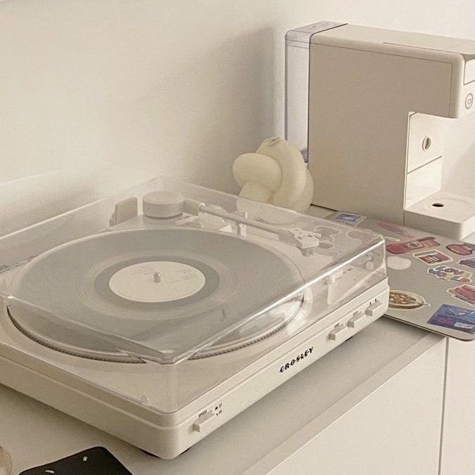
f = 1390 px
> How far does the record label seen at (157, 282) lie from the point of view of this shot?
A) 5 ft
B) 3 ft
A
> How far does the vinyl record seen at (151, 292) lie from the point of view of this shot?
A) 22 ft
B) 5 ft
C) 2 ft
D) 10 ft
B
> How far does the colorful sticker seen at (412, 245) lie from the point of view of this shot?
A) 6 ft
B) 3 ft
A
